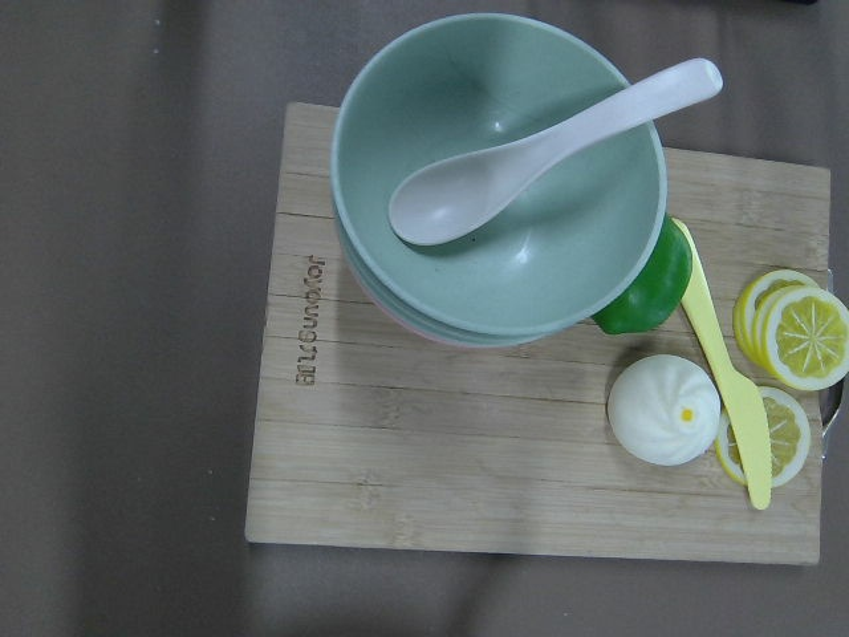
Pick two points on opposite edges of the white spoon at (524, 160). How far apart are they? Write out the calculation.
Actual size ~ 14.8 cm
Endpoints: (393, 226), (713, 66)
Apparent size = sqrt((713 - 393)**2 + (226 - 66)**2) = 358 px
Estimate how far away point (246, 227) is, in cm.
34.3
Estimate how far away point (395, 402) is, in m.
0.34
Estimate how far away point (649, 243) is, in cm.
24.7
